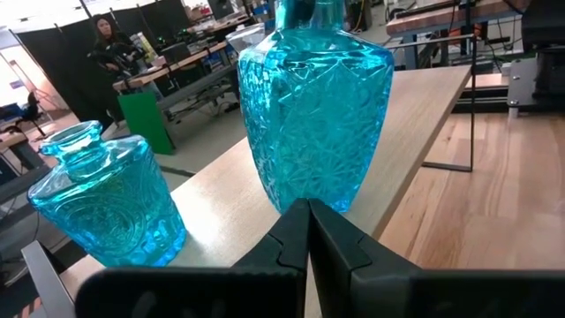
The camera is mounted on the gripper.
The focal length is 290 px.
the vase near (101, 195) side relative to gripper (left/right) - Left.
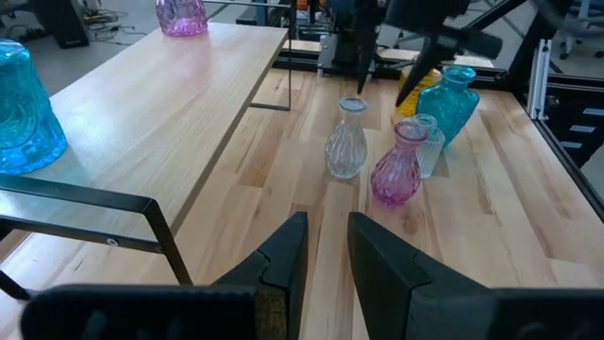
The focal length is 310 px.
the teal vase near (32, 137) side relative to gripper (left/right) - Left.
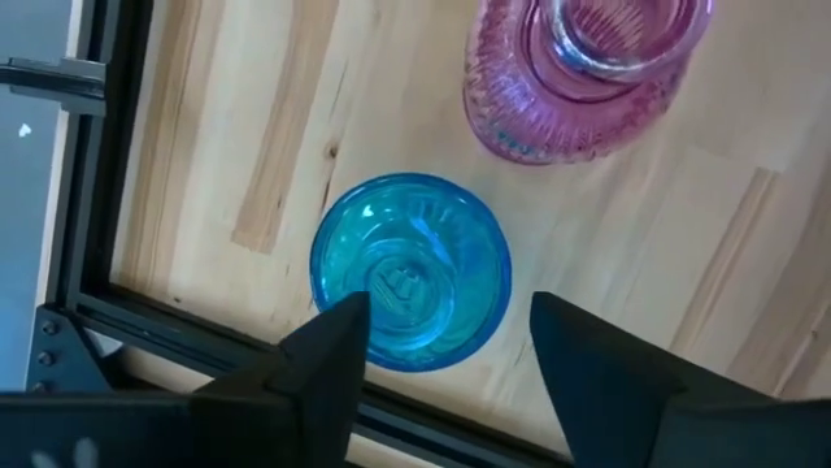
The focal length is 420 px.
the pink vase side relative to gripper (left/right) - Right.
